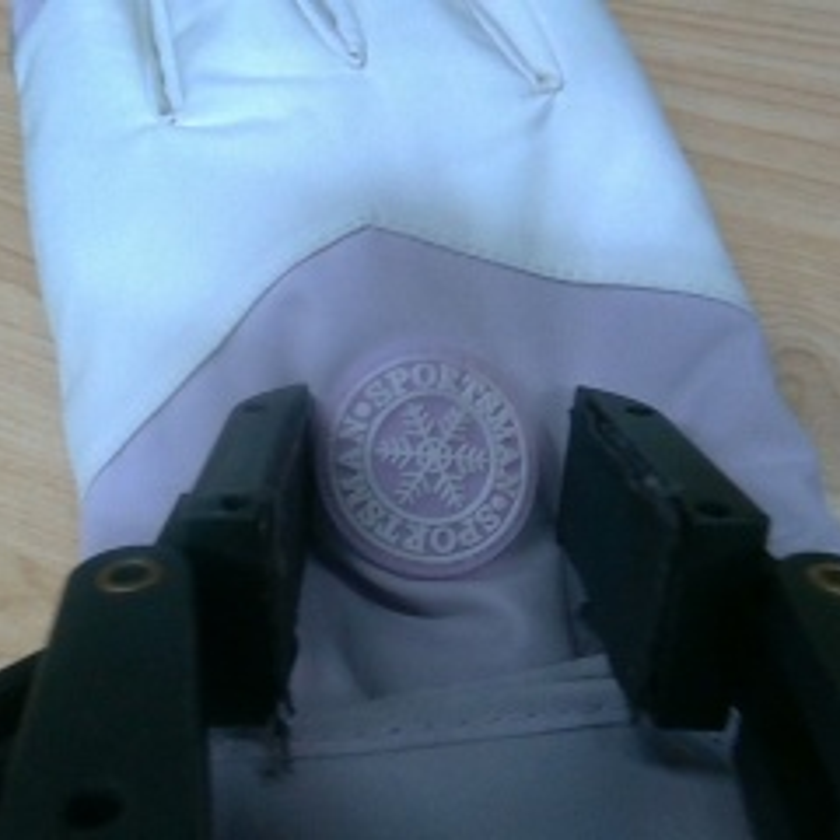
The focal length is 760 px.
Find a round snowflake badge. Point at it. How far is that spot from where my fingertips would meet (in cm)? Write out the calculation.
Where the fingertips would meet: at (422, 463), depth ≈ 11.2 cm
Round snowflake badge: at (428, 460), depth ≈ 9.5 cm
Ahead = object depth - fingertip depth = 9.5 - 11.2 = -1.7 cm
Right of the fingertips ≈ -0.1 cm
Down from the fingertips ≈ -0.1 cm
Straight-line distance = √(ahead² + right² + down²) = √((-1.7)² + (-0.1)² + (-0.1)²) = 1.7 cm
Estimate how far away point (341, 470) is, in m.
0.095
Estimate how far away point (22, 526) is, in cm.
13.0
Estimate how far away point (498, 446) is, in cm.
9.5
